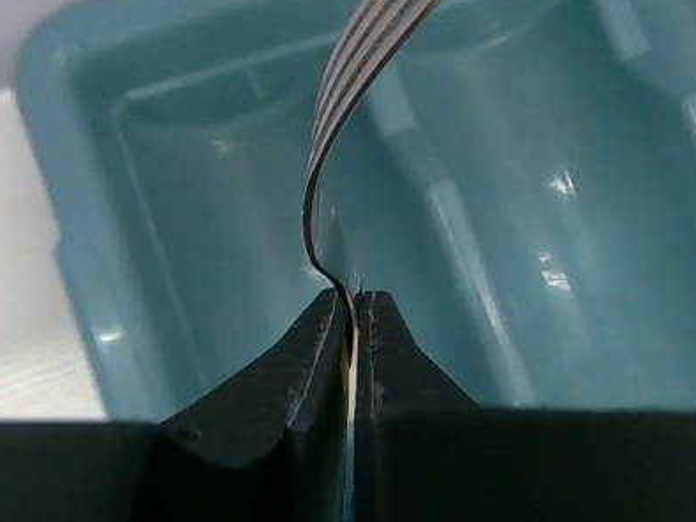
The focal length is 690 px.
Am I right that the silver fork near x=388, y=23 is closer to the camera than the point at x=504, y=402, or not? -> Yes.
What distance is the point at x=25, y=425 from the camera at? (in cm) Tell me briefly. -> The depth of the point at x=25, y=425 is 3.5 centimeters.
Based on this photo, what's the distance between the silver fork near x=388, y=23 and the teal cutlery tray near x=59, y=173? (in cm) Use a full sentence. -> The straight-line distance between the silver fork near x=388, y=23 and the teal cutlery tray near x=59, y=173 is 16.9 centimeters.
How far is it from the point at x=25, y=425 over to the point at x=356, y=231? (in cm) Use a full sentence. -> The Euclidean distance from the point at x=25, y=425 to the point at x=356, y=231 measures 28.6 centimeters.
Tell me the distance from the viewpoint to the teal cutlery tray near x=59, y=173. (in cm) Use a full sentence. -> Seen from the camera, the teal cutlery tray near x=59, y=173 lies at a depth of 23.4 centimeters.
Would you say the point at x=356, y=231 sits under 70 centimeters away from the camera? -> Yes.
Depth estimate for the point at x=198, y=76, please. (in cm) Use a full sentence. -> Relative to the camera, the point at x=198, y=76 sits at a depth of 27.8 centimeters.
If you stretched a string from the point at x=376, y=59 straight to the point at x=504, y=402, how long would it be? (in cm) Use a full sentence. -> The real-world distance between the point at x=376, y=59 and the point at x=504, y=402 is approximately 18.6 centimeters.
